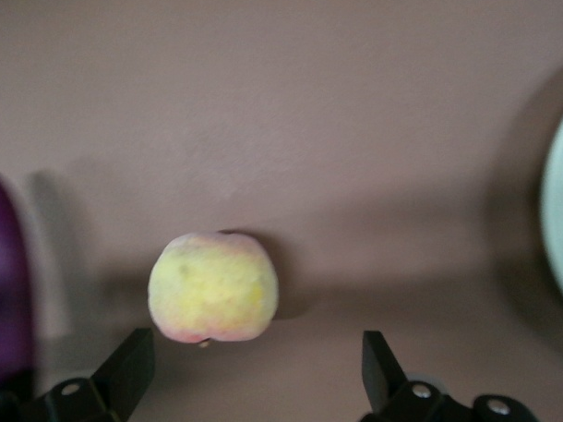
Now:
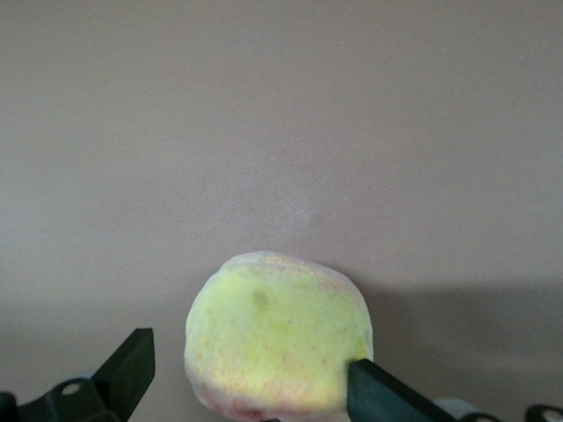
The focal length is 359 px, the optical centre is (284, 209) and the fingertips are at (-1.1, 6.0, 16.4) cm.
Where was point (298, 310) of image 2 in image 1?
[208, 273]
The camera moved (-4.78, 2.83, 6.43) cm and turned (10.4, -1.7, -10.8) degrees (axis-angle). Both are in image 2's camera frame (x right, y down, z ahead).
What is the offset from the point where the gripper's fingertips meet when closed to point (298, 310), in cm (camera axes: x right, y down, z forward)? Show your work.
In image 1: (208, 273)
Lens distortion: small
Corrected for the turn = (208, 273) rotated by (-10.4, 1.7, 10.8) degrees = (198, 327)
Shift in x = 198 - 298 = -100 px
Pixels from centre = 198 - 284 = -86 px
Depth = (focal length × move right - pixels from centre × move ahead) / shift = (359 × (-4.78) - (-86) × 6.43) / (-100) = (-1716.02 - (-552.98)) / (-100) = -1163.04 / (-100) = 11.6 cm
Right of the camera = (x - centre x) × depth / focal length = (298 - 284) × 11.6 / 359 = 0.5 cm
Down from the camera = (y - centre y) × depth / focal length = (310 - 209) × 11.6 / 359 = 3.3 cm
From the fingertips = (right, down, depth) - fingertips = (0.5, 3.3, 11.6) - (-1.1, 6.0, 16.4) = (1.6, -2.7, -4.8) cm
Would the fingertips close on that exact spot? no
